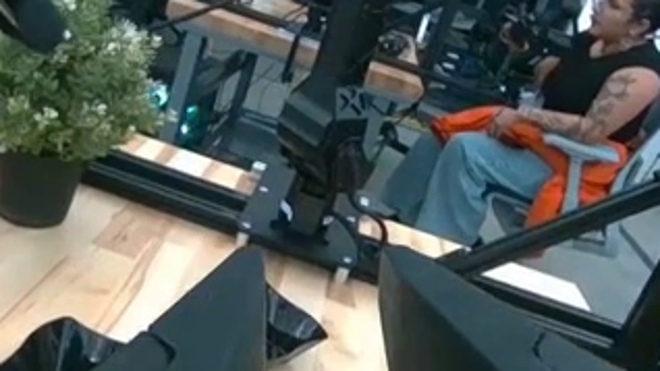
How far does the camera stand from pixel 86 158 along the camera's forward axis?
526 millimetres

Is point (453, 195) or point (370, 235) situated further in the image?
point (453, 195)

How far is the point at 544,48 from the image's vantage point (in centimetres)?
189.9

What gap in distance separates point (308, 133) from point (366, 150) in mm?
66

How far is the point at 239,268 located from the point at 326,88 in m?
0.55

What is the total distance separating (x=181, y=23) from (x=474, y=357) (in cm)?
192.5

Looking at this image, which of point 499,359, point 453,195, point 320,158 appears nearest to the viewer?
point 499,359

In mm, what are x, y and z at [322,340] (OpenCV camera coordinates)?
(-7, 117, 511)

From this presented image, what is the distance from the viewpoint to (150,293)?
1.782ft

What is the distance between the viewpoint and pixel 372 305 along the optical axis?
0.65 meters

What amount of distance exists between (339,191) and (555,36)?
53.83 inches

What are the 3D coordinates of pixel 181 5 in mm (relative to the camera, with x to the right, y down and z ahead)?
(-425, -515, 1871)

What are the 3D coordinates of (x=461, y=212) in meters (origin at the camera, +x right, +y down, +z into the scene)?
(0.407, 0.083, 2.161)

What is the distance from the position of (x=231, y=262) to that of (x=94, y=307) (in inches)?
17.42

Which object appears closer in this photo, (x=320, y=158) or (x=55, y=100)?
(x=55, y=100)

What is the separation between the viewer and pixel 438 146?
2.47 meters

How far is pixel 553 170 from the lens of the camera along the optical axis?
2055 mm

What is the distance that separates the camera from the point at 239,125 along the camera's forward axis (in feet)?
8.69

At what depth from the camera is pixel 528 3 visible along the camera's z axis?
190.1cm

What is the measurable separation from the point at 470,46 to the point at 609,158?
0.80 metres

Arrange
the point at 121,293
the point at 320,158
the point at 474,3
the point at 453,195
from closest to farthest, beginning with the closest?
the point at 121,293, the point at 320,158, the point at 453,195, the point at 474,3

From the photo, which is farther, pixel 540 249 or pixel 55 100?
pixel 540 249

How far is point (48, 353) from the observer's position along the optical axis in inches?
16.20
